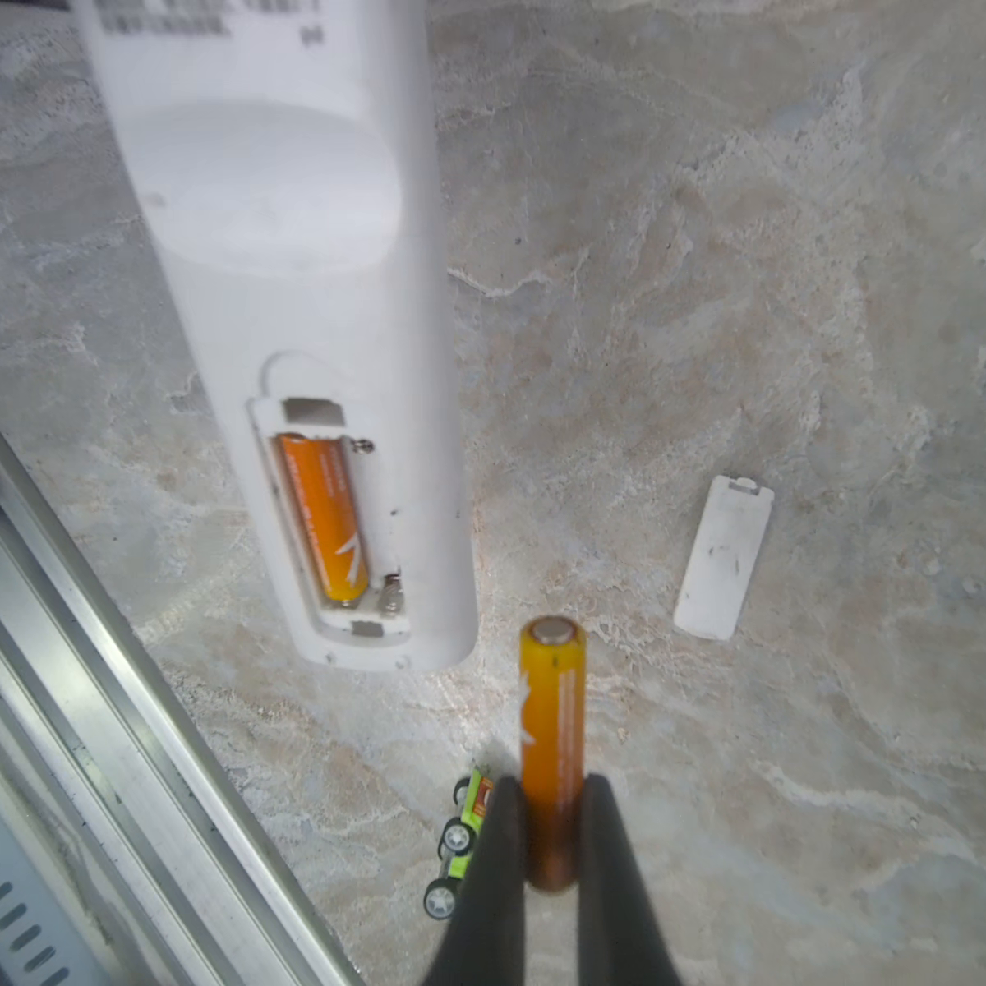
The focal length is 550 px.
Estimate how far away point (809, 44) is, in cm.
21.8
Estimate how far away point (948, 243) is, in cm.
21.7
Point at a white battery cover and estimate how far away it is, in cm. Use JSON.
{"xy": [724, 559], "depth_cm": 21.8}
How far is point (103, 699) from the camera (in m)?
0.246
